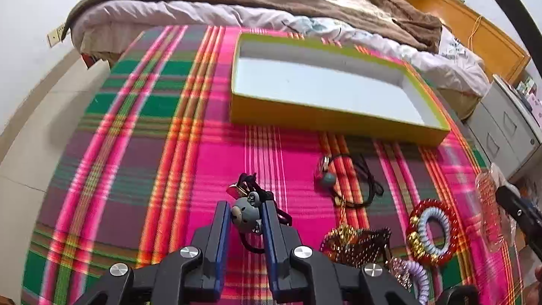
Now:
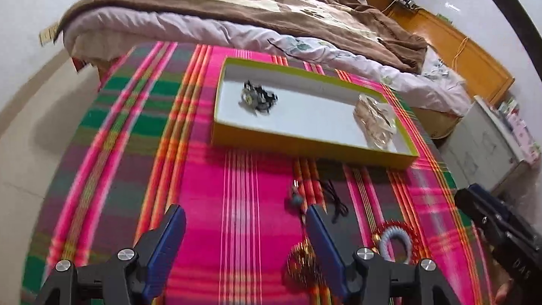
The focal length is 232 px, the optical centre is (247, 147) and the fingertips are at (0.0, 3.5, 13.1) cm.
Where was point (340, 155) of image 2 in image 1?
[369, 130]
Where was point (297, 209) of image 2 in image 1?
[328, 190]
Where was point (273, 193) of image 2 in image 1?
[300, 173]
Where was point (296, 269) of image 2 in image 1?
[331, 258]
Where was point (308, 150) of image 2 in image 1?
[335, 124]
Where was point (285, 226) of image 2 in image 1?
[316, 209]
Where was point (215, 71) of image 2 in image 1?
[229, 49]
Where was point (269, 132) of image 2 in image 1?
[293, 103]
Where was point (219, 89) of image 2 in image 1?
[235, 65]
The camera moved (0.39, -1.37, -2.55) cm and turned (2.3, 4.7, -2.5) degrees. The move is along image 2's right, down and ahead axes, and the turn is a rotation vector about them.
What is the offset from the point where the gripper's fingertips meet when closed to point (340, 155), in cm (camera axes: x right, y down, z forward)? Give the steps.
In image 1: (369, 130)
Lens distortion: too large to triangulate
Estimated depth ≈ 25.2 cm
Right of the camera ≈ 10.7 cm
Down from the camera ≈ 0.9 cm
From the fingertips = (right, down, depth) − fingertips = (10.7, 0.9, 25.2) − (0.0, 3.5, 13.1) = (10.7, -2.6, 12.1) cm
Between the fingers? no
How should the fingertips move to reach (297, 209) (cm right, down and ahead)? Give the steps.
In image 1: (328, 190)
Lens distortion: small
Corrected for the turn = (328, 190) rotated by (-2.3, -4.7, 2.5) degrees = (306, 202)
Parallax in x = 306 − 297 = 9 px, too small to triangulate
Estimated depth ≈ 21.1 cm
Right of the camera ≈ 4.7 cm
Down from the camera ≈ 5.9 cm
From the fingertips = (right, down, depth) − fingertips = (4.7, 5.9, 21.1) − (0.0, 3.5, 13.1) = (4.7, 2.4, 8.0) cm
Between the fingers? no
